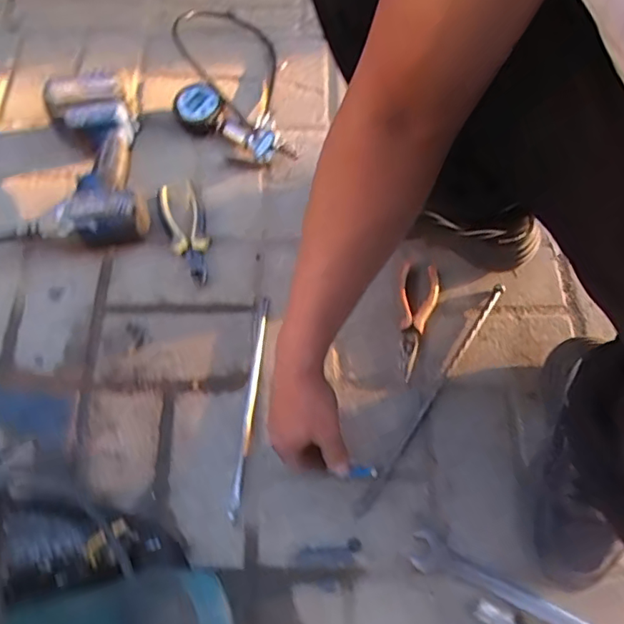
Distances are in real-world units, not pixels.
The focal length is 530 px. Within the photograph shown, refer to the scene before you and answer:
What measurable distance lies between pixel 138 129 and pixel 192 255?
0.679 feet

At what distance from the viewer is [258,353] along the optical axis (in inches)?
25.18

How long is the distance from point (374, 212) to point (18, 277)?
1.557ft

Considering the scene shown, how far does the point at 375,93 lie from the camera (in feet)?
1.158

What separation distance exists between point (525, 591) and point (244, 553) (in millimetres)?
283

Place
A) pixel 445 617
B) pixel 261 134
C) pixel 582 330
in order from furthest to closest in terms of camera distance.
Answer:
pixel 261 134, pixel 582 330, pixel 445 617

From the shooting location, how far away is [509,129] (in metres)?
0.497

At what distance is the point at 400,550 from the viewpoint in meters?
0.550

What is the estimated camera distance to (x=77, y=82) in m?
0.697

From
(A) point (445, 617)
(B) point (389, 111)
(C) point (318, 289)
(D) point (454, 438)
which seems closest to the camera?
(B) point (389, 111)

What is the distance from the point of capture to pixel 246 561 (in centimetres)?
54.6

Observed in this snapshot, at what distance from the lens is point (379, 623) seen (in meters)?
0.525

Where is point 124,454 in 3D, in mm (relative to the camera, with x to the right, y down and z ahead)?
(-207, 157, 592)

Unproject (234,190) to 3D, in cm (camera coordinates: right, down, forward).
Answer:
(-10.8, -16.8, 74.4)

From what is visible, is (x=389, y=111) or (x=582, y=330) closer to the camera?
(x=389, y=111)

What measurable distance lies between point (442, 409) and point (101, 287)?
0.443 m

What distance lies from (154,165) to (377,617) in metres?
0.626

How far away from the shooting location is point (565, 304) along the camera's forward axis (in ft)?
2.209

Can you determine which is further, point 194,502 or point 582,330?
point 582,330

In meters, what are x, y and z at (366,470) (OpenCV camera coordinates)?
(0.060, 0.173, 0.582)

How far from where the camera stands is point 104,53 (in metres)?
0.905

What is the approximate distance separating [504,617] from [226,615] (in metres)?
0.313

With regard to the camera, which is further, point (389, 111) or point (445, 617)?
point (445, 617)
